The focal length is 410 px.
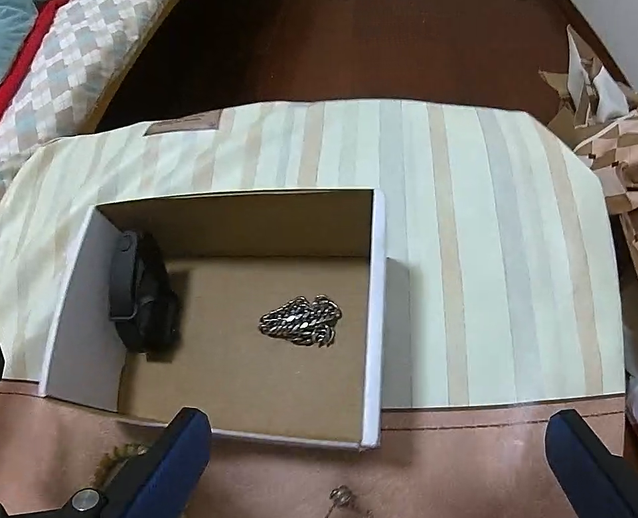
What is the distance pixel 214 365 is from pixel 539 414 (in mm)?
194

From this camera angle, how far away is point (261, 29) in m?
1.190

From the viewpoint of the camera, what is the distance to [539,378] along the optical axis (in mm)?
202

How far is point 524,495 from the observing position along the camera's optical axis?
17.5cm

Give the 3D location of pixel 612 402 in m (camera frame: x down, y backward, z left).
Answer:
(0.084, -0.186, -0.172)

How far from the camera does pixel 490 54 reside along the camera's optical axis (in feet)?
3.238

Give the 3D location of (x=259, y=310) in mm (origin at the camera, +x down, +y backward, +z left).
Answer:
(31, -250, 37)

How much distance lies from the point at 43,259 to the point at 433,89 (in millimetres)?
928

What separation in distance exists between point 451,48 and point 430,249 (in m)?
1.016

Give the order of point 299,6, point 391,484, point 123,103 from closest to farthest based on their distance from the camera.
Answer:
point 391,484, point 123,103, point 299,6

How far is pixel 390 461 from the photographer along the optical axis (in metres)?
0.199

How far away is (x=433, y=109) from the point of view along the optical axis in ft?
0.992

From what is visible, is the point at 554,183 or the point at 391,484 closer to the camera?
the point at 391,484

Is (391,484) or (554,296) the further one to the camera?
(554,296)

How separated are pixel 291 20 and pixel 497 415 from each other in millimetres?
1336

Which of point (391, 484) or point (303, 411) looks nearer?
point (391, 484)

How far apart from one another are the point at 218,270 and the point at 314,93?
33.09 inches

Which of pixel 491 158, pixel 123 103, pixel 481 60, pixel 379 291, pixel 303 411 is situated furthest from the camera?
pixel 123 103

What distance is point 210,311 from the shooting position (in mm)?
256

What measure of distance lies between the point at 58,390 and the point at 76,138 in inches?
12.08

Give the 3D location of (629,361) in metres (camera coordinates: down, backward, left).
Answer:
(0.157, -0.505, -0.494)

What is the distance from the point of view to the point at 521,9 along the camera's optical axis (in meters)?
1.093

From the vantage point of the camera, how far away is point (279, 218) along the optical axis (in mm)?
225
